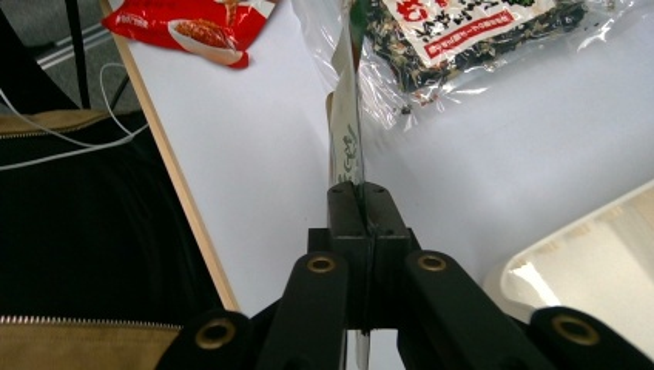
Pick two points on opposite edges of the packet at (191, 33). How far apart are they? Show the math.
True span ≈ 13.4 cm
Edges: (119, 33), (256, 33)
Span in pixels = 256 - 119 = 137 px
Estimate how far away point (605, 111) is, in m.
0.266
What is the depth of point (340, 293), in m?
0.062
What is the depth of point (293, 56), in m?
0.304
